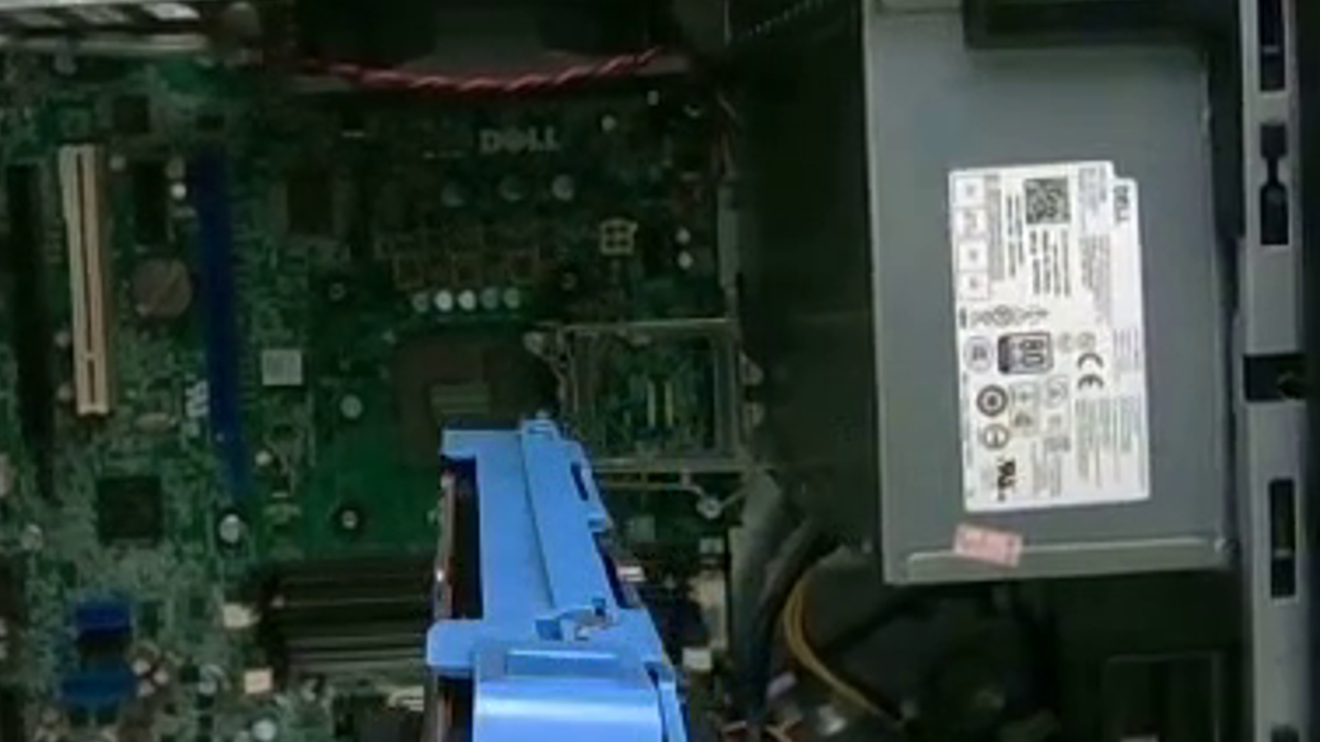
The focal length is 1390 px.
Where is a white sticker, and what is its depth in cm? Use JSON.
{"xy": [1045, 236], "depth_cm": 31.0}
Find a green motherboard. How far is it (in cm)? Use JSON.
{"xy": [250, 285], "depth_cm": 45.1}
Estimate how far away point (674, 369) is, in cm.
45.0
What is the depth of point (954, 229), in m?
0.310
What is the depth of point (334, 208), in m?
0.450
